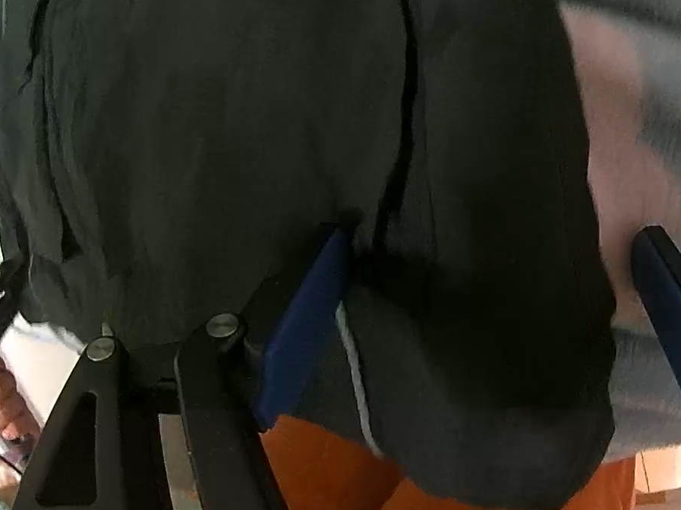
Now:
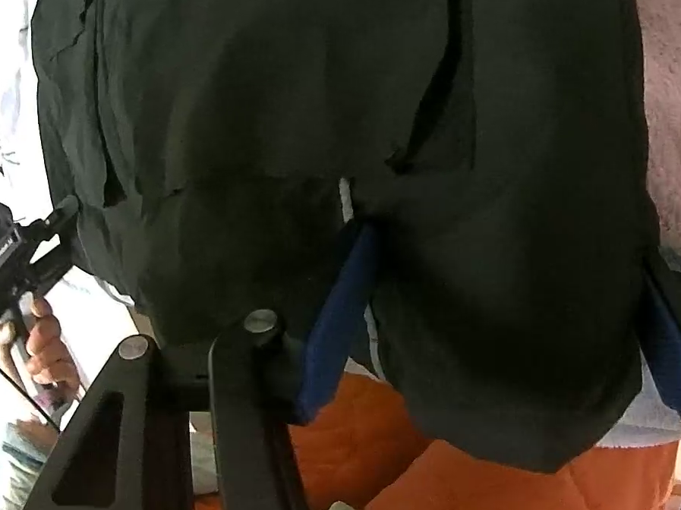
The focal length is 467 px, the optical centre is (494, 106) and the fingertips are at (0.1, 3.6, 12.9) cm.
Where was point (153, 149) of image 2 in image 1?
[115, 216]
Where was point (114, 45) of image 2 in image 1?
[65, 103]
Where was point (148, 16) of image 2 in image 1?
[102, 82]
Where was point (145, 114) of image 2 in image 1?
[103, 181]
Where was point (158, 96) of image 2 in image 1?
[116, 167]
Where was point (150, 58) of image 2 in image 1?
[105, 128]
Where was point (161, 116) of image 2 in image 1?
[120, 185]
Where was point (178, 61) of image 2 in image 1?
[133, 136]
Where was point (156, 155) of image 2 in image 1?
[119, 223]
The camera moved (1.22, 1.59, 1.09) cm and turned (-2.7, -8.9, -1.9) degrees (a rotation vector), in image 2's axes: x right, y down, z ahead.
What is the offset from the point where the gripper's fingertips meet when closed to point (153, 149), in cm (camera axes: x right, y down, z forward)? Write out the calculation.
Match in image 1: (115, 216)
Lens distortion: too large to triangulate
Depth by eye ≈ 15.2 cm
Right of the camera ≈ -13.9 cm
Down from the camera ≈ 1.7 cm
Offset = (right, down, depth) − fingertips = (-13.9, 1.7, 15.2) − (0.1, 3.6, 12.9) = (-14.0, -1.9, 2.3) cm
Would the fingertips close on that exact spot? no
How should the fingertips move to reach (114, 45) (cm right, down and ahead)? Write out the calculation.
Match in image 1: (65, 103)
Lens distortion: too large to triangulate
Depth by eye ≈ 16.8 cm
Right of the camera ≈ -18.4 cm
Down from the camera ≈ -3.0 cm
Offset = (right, down, depth) − fingertips = (-18.4, -3.0, 16.8) − (0.1, 3.6, 12.9) = (-18.5, -6.6, 3.9) cm
Would the fingertips close on that exact spot? no
